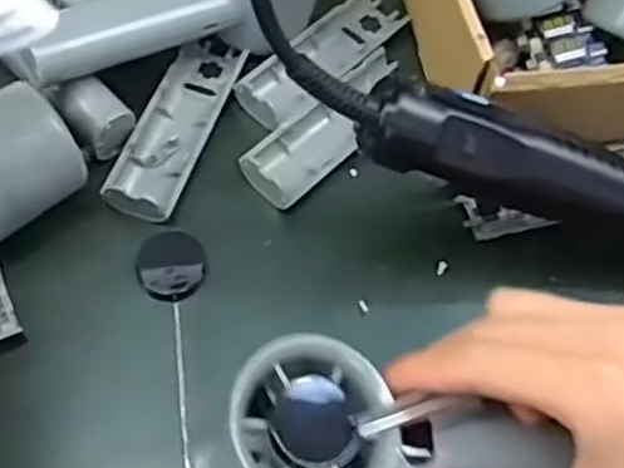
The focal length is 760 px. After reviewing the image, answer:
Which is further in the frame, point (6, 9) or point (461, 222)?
point (461, 222)

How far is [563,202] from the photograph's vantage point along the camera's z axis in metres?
0.314

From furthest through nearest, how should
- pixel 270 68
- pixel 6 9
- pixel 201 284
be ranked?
pixel 270 68, pixel 201 284, pixel 6 9

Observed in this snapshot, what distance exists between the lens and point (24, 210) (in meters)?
0.320

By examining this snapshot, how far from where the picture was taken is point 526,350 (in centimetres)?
26.2

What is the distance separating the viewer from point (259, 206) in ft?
1.192

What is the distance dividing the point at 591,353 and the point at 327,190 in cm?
15.2

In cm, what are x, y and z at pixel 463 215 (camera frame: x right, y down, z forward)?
(7.2, -1.0, 36.2)

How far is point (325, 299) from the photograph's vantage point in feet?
1.146

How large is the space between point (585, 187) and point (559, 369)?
0.293 feet

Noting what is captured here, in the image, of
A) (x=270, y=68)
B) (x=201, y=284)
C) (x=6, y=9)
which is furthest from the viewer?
(x=270, y=68)

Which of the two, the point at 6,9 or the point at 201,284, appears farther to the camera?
the point at 201,284

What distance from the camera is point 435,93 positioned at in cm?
28.8

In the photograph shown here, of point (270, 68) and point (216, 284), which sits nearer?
point (216, 284)

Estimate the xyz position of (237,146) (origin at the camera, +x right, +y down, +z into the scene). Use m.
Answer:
(-0.037, -0.044, 0.374)

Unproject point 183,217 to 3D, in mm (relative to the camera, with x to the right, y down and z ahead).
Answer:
(-60, -8, 358)

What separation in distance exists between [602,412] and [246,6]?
0.243 m

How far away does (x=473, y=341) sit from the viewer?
27.2cm

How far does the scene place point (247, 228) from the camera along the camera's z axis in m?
0.359

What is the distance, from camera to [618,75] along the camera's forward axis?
327 mm

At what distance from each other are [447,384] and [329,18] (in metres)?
0.216

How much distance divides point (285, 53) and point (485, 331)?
11.9 centimetres

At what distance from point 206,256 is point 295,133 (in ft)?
0.252
